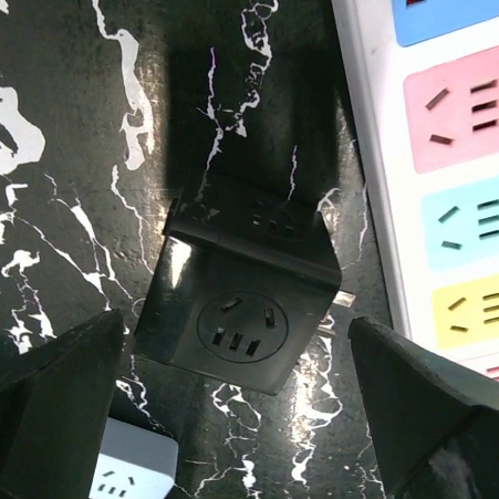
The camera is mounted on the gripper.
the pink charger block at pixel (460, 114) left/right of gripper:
right
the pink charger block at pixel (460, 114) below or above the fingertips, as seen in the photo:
above
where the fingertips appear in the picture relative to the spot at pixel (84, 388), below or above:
above
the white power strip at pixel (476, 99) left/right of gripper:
right
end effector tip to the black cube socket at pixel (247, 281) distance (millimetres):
18
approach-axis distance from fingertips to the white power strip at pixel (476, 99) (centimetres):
4.7
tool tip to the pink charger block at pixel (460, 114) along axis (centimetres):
4.5
